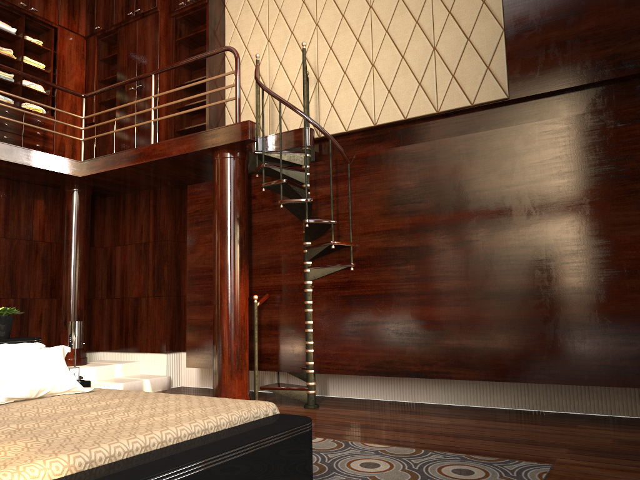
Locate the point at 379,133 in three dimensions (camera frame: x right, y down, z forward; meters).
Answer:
(0.56, -1.00, 5.23)

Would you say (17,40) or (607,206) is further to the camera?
(17,40)

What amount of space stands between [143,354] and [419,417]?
3.38 metres

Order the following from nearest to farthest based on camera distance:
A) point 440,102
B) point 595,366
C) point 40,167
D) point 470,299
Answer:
point 595,366, point 470,299, point 440,102, point 40,167

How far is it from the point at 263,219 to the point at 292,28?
2.16 metres

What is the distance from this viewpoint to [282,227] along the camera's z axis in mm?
4893

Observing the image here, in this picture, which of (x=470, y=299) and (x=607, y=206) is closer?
(x=607, y=206)

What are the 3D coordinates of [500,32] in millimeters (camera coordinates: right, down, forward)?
(1508, -1726, 4618)

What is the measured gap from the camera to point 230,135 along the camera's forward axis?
4665 millimetres

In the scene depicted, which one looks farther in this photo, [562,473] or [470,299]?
[470,299]

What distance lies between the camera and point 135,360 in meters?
6.17

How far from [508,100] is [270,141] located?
2057 mm

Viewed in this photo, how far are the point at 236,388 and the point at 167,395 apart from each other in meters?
1.84

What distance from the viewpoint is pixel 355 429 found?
3.72 metres

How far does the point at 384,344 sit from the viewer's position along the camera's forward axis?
4.29 metres

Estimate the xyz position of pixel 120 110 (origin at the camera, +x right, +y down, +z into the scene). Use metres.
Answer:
(-2.29, -1.49, 6.38)

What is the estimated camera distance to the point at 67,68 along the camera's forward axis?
6557 millimetres

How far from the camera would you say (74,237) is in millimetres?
5890

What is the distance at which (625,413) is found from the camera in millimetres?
3910

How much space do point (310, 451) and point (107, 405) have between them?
38.3 inches

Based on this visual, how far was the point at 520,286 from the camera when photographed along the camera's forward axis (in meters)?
3.80

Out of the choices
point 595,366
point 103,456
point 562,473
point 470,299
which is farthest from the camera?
point 470,299

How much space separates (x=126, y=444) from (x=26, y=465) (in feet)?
1.10
